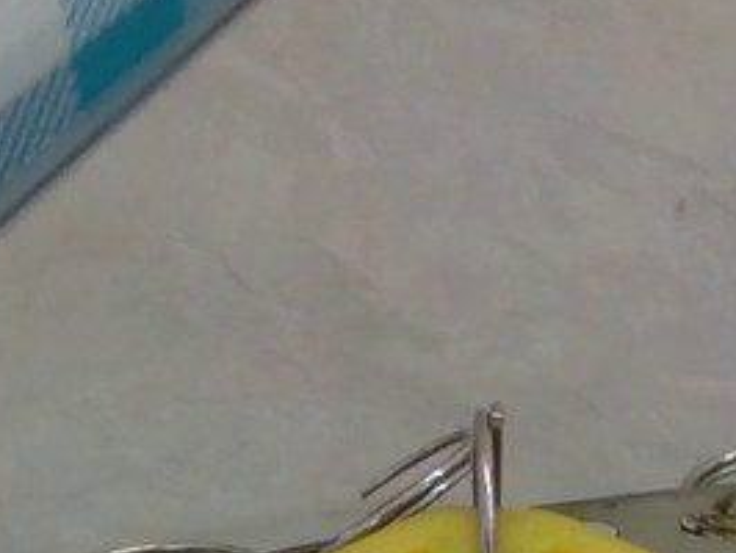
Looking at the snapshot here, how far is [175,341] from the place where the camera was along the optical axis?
1.285 feet

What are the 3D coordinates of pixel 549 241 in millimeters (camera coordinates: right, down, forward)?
(72, -14, 428)

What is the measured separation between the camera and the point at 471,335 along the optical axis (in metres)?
0.40

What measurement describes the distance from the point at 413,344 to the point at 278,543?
0.09 m

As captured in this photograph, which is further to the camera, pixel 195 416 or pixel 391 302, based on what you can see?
pixel 391 302

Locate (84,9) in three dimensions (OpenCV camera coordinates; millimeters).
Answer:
(-130, -123, 505)

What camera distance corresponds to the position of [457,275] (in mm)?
415

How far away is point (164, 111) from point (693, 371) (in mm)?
244

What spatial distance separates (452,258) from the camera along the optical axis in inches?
16.56

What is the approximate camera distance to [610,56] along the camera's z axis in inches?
20.03

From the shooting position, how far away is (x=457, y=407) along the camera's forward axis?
376 millimetres

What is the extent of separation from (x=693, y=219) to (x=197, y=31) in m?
0.28

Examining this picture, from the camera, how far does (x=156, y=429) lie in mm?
369

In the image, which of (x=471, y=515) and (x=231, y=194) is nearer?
(x=471, y=515)

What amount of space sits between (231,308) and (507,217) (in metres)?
0.12

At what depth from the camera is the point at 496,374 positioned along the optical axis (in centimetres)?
38.5

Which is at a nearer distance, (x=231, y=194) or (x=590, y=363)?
(x=590, y=363)

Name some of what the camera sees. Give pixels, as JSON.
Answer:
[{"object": "keyring", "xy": [488, 504]}]
